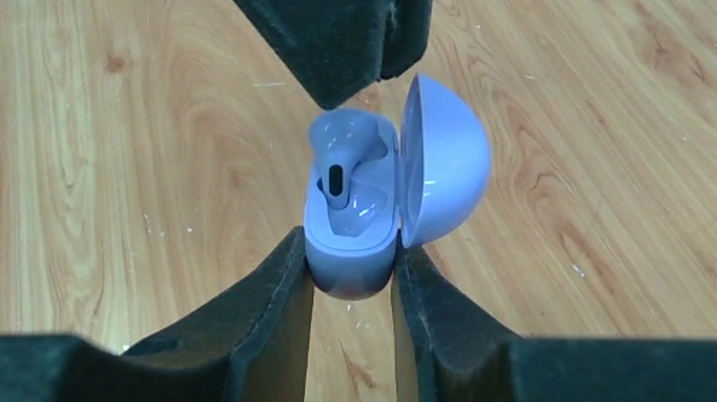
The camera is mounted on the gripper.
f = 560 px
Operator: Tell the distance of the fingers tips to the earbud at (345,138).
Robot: about 32 mm
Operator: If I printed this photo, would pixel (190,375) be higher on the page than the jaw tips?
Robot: no
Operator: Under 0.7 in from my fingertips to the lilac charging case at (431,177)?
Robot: no
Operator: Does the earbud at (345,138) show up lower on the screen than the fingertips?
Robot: no
